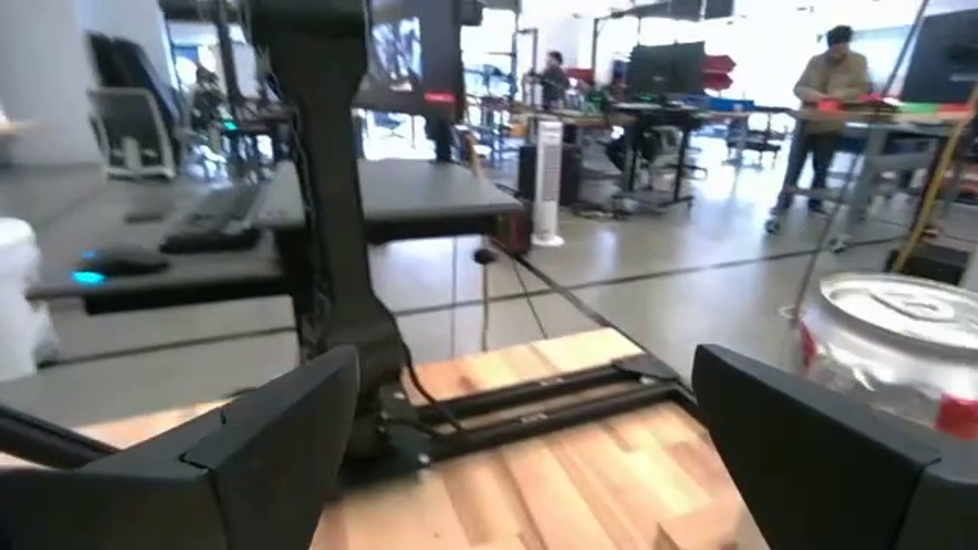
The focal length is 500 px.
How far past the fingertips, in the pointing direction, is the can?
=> 38 millimetres
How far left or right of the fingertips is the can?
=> 111 millimetres to the right
